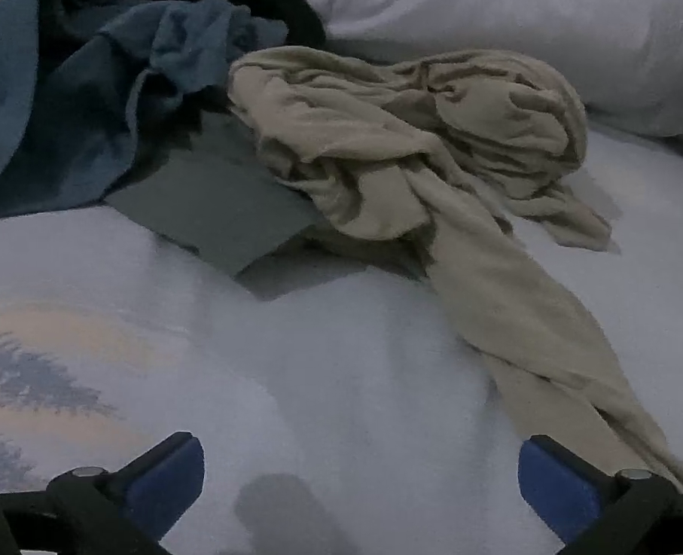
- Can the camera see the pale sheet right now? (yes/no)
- yes
